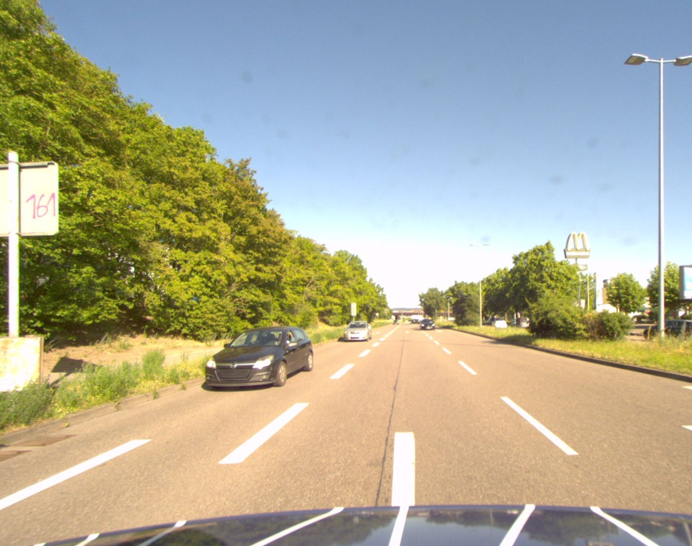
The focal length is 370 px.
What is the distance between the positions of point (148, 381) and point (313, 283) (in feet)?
122

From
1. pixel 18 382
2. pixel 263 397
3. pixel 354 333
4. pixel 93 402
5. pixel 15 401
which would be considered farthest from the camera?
pixel 354 333

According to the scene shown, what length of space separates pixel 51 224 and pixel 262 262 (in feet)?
64.1

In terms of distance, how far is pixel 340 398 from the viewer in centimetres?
786

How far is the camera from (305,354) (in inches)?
437

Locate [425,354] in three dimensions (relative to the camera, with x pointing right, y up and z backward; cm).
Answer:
(353, -365, -1612)

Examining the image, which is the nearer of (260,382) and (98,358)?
(260,382)

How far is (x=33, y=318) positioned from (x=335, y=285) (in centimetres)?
4449

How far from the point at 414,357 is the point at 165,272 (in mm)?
10237

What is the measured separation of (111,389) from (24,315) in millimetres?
6108

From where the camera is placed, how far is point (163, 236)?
2039 cm

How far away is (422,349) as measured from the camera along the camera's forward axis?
723 inches

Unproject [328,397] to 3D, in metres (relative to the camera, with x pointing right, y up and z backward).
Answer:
(-0.41, -2.74, -8.04)

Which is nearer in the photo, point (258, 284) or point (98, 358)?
point (98, 358)

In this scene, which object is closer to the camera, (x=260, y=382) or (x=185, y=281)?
(x=260, y=382)

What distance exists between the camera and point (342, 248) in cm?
7115

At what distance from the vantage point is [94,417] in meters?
6.91

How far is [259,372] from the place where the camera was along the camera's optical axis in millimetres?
9099

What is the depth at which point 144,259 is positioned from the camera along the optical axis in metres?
15.2

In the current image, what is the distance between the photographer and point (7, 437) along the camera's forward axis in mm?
5794

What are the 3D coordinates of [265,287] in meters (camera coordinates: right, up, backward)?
(-5.85, -1.19, -28.95)

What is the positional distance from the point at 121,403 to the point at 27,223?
11.3 feet

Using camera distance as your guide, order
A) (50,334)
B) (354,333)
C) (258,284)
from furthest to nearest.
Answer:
(258,284)
(354,333)
(50,334)
